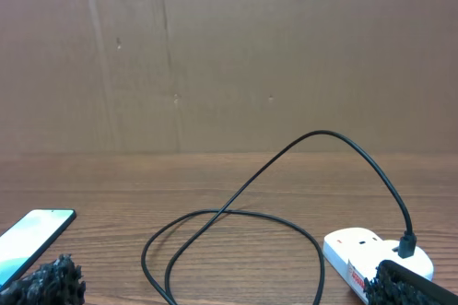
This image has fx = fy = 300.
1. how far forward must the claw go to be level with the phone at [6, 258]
Around 20.7 centimetres forward.
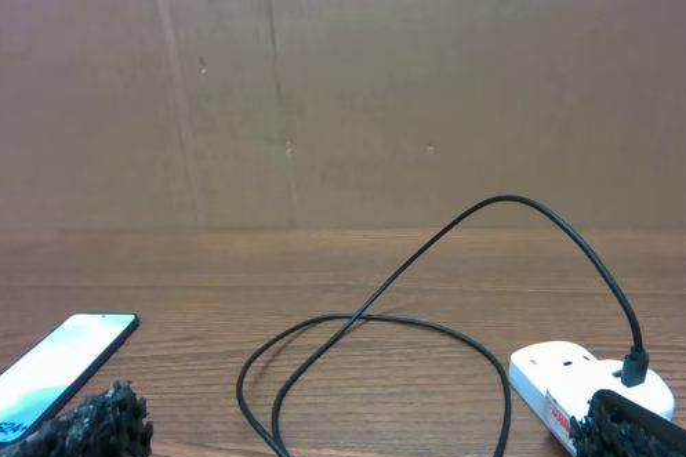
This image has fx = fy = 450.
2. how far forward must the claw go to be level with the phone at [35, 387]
Around 20.7 centimetres forward.
